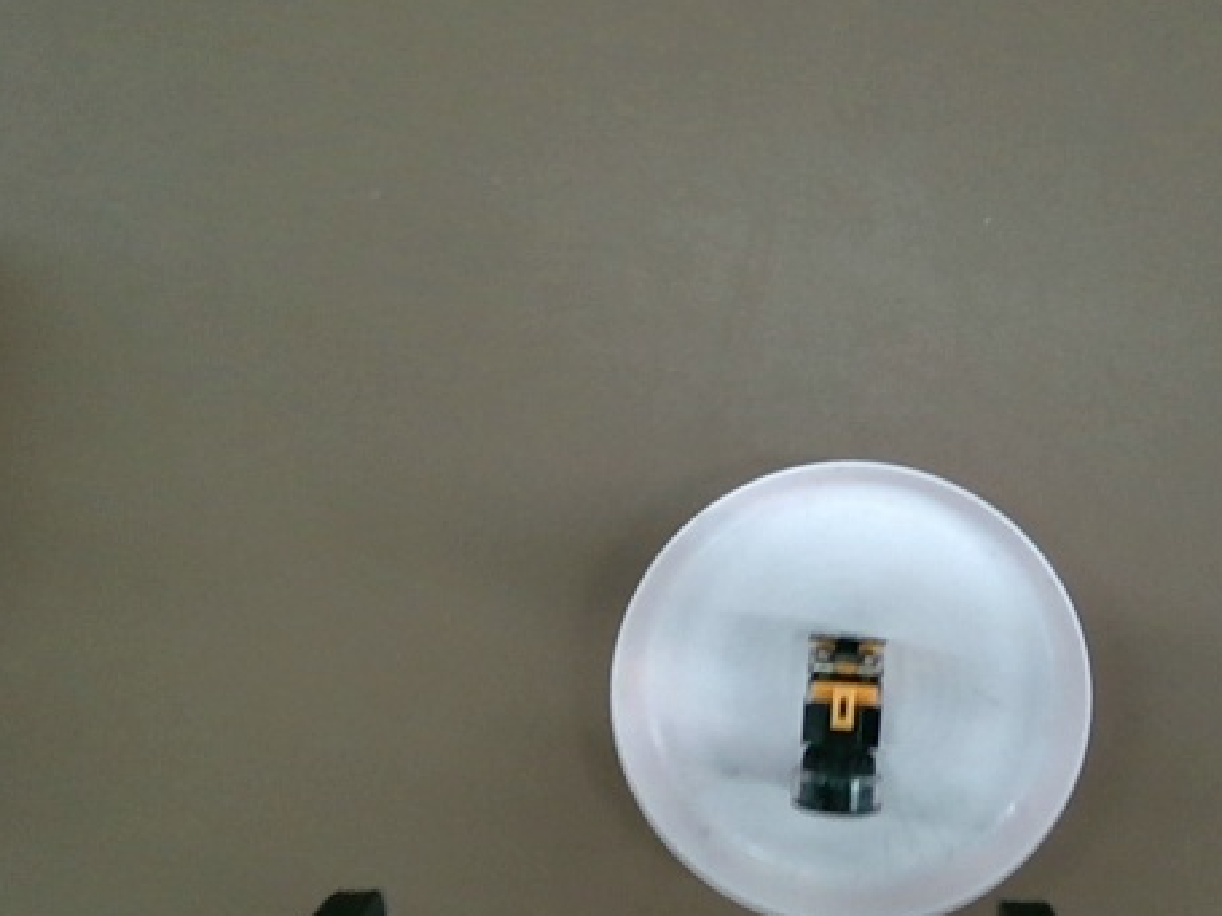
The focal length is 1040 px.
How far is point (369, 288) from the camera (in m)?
0.417
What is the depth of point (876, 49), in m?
0.394
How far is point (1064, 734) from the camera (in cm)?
40.2
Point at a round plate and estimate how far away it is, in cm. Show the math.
Pixel: (855, 549)
Endpoints: (613, 695), (1089, 695)
Span in pixels = 1089 - 613 = 476 px
Actual span ≈ 18.5 cm
Distance from the camera = focal length × actual span / span in pixels = 1040 × 18.5 / 476 = 40.4 cm
